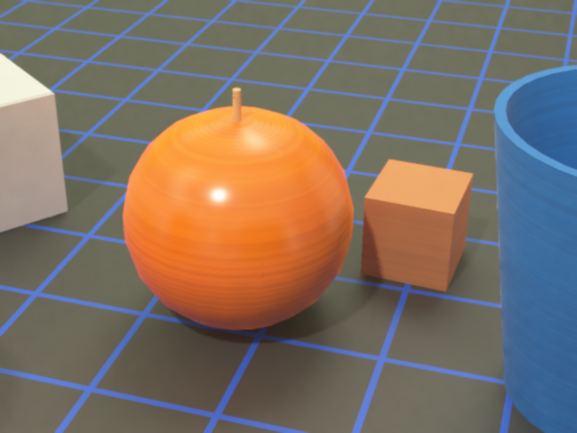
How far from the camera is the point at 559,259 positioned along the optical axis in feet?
0.824

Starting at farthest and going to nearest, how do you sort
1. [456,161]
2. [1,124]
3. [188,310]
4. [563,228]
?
[456,161] > [1,124] > [188,310] > [563,228]

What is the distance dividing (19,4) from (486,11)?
0.281 metres

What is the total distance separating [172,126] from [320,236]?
2.34 inches

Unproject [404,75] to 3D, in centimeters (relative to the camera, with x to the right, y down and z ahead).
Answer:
(5.9, -7.2, 51.9)

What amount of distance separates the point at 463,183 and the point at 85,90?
22.3 cm

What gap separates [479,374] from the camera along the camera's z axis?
310 millimetres

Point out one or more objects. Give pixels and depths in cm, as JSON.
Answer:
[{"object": "block", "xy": [416, 224], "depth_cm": 34.0}]

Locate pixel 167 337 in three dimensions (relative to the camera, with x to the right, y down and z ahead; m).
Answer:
(-0.039, 0.039, 0.324)

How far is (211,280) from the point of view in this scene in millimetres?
294

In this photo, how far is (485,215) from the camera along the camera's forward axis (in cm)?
39.5

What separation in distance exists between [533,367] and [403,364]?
47 mm

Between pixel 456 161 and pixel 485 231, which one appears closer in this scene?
pixel 485 231

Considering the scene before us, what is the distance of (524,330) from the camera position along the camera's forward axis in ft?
0.905

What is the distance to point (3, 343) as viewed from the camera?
321mm

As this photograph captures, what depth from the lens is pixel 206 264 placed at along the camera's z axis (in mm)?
291

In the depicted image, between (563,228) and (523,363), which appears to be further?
(523,363)

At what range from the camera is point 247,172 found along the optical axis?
291 mm
